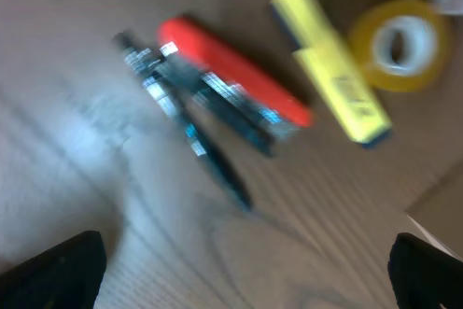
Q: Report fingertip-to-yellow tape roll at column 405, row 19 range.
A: 17.0 cm
